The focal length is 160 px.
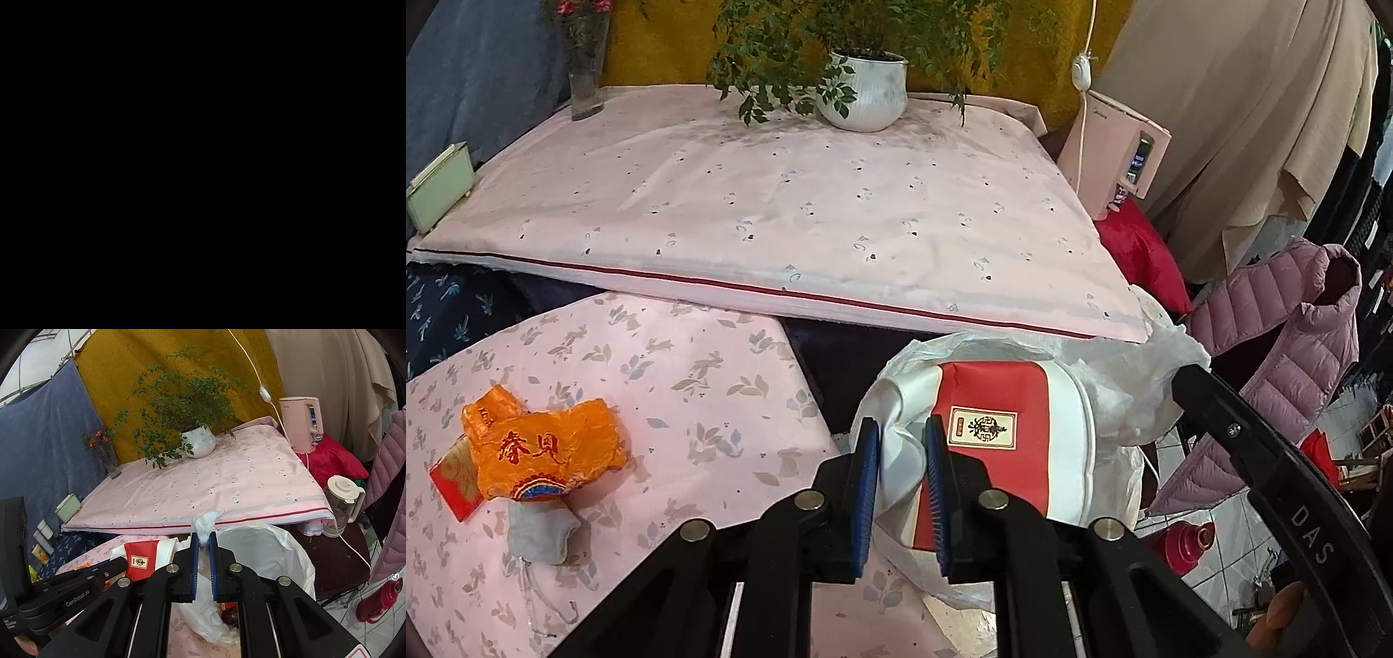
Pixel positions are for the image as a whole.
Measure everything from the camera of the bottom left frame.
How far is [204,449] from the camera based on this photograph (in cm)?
66.5

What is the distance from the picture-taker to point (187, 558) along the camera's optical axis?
9.5cm

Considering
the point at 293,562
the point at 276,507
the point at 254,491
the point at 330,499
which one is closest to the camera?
the point at 293,562

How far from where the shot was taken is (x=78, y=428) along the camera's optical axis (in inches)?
32.10

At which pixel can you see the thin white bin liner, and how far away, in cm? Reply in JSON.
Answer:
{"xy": [266, 549], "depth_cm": 33.3}

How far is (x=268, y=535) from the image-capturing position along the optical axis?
30.6 cm

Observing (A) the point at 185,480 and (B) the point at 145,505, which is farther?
(A) the point at 185,480

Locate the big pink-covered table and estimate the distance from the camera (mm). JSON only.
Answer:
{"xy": [228, 485], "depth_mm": 446}

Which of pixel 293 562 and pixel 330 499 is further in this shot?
pixel 330 499

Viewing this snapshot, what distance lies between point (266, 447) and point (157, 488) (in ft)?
1.521

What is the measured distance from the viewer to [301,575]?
214mm

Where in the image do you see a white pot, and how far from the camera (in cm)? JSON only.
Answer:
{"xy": [199, 440], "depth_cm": 64.1}

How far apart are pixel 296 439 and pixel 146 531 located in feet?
2.158

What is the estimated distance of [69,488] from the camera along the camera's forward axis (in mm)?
849

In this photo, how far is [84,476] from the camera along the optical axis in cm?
96.8

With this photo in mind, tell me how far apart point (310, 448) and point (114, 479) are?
119.0cm

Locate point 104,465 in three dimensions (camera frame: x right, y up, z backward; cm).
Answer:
(-85.0, 29.1, -112.1)

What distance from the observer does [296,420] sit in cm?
48.9

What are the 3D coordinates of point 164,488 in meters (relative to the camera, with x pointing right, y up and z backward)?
(-0.145, 0.039, -0.572)

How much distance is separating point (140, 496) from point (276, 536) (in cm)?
51.3
